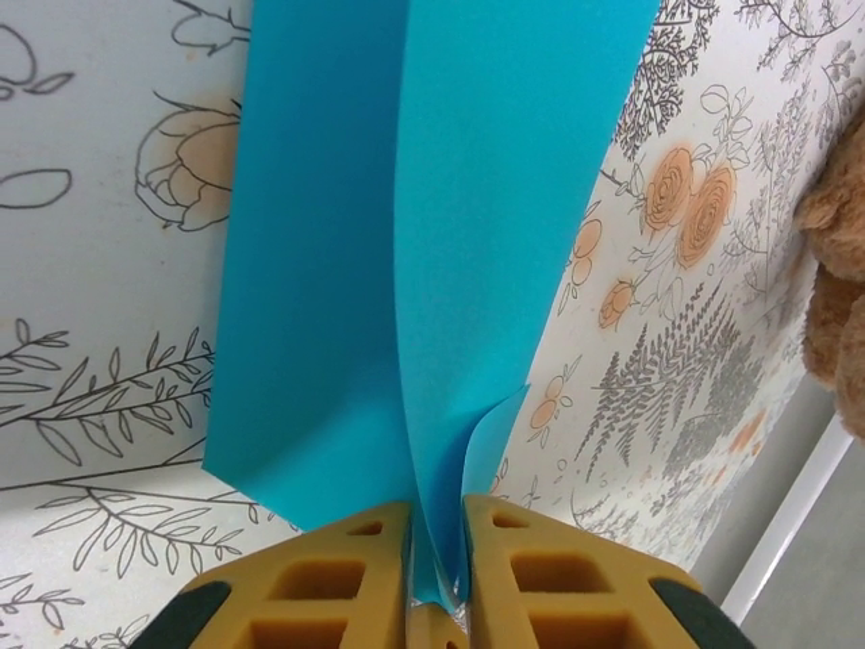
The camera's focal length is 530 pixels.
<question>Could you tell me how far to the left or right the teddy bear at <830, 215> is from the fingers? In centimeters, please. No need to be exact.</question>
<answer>That's 20 centimeters right.</answer>
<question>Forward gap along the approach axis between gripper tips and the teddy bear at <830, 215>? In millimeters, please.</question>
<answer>About 191 millimeters.</answer>
